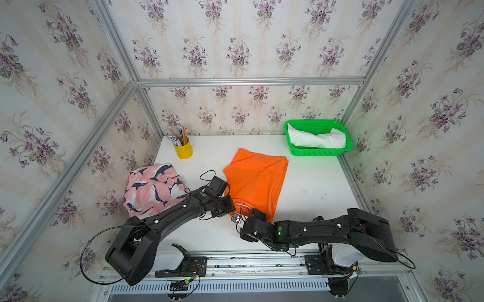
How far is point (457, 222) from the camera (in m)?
0.596
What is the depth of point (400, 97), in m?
0.797
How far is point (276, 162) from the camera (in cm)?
106.7
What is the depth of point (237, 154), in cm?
109.7
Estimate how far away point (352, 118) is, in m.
1.130
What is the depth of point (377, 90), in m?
0.934
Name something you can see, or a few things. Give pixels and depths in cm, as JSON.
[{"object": "white shorts", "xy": [334, 138], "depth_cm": 109.7}, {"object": "green plastic basket", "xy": [316, 127], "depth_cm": 122.8}]
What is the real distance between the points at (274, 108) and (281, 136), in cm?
21.6
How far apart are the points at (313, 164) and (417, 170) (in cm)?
44.9
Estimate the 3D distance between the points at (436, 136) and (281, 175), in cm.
62.0
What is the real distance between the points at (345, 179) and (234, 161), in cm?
62.9
